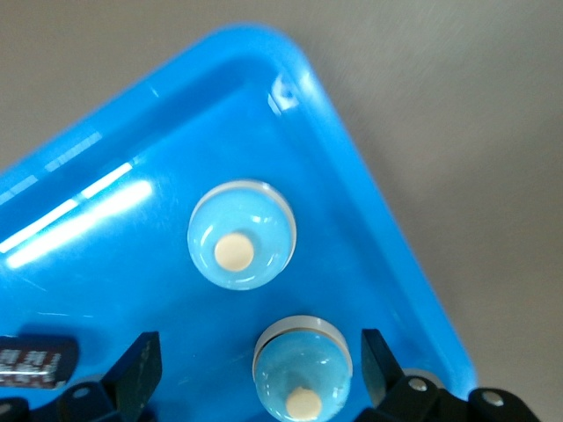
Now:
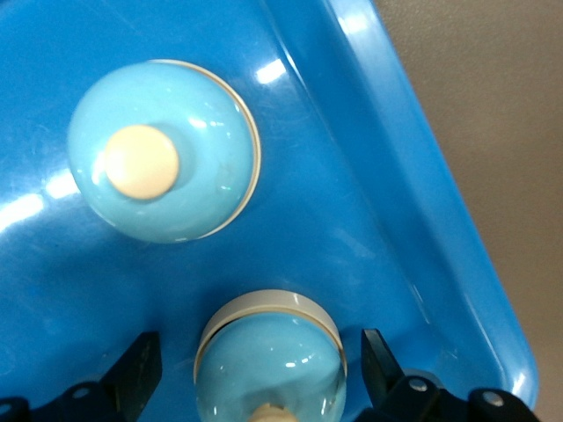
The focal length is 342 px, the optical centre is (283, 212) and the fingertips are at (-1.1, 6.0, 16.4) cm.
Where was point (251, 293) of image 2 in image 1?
[289, 317]
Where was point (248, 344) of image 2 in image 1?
[288, 350]
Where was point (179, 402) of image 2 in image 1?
[240, 388]
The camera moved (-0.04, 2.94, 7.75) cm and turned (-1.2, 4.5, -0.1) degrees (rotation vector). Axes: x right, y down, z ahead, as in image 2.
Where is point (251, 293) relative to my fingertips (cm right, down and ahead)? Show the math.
Match in image 1: (289, 317)
Lens distortion: small, but the parallax is too slight for a reliable depth
Estimated depth ≈ 14.6 cm
Right of the camera = (x − centre x) × depth / focal length = (251 − 283) × 14.6 / 342 = -1.4 cm
Down from the camera = (y − centre y) × depth / focal length = (293 − 212) × 14.6 / 342 = 3.5 cm
Offset = (right, down, depth) − fingertips = (-1.4, 3.5, 14.6) − (-1.1, 6.0, 16.4) = (-0.3, -2.5, -1.8) cm
Between the fingers? no
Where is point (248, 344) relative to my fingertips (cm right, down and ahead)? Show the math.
Match in image 1: (288, 350)
Lens distortion: small
Corrected for the turn = (288, 350) rotated by (1.2, -4.5, 0.1) degrees = (261, 342)
Shift in x = 261 − 248 = 13 px
Pixels from centre = 261 − 283 = -22 px
Depth = (focal length × move right − pixels from centre × move ahead) / shift = (342 × (-0.04) − (-22) × 7.75) / 13 = (-13.68 − (-170.5)) / 13 = 156.82 / 13 = 12.1 cm
Right of the camera = (x − centre x) × depth / focal length = (248 − 283) × 12.1 / 342 = -1.2 cm
Down from the camera = (y − centre y) × depth / focal length = (344 − 212) × 12.1 / 342 = 4.7 cm
Offset = (right, down, depth) − fingertips = (-1.2, 4.7, 12.1) − (-1.1, 6.0, 16.4) = (-0.1, -1.3, -4.3) cm
Between the fingers? no
